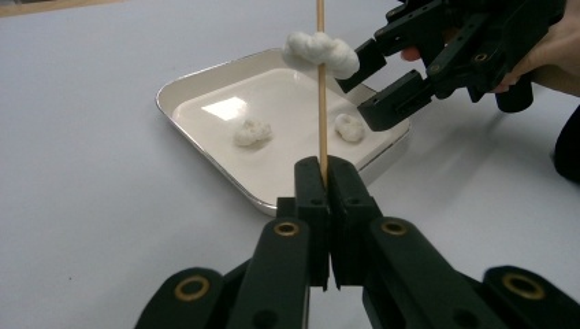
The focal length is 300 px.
the depth at the spot at pixel 502,93?
Answer:
8.8 inches.
how far is it the spot at pixel 178,203 to the spot at pixel 502,93
Answer:
9.6 inches.
whats closer to the camera the spot at pixel 178,203 or the spot at pixel 297,159
Answer:
The spot at pixel 178,203.
Is the spot at pixel 475,84 more than 11 inches from where the picture was taken? Return a boolean.
Answer:
False
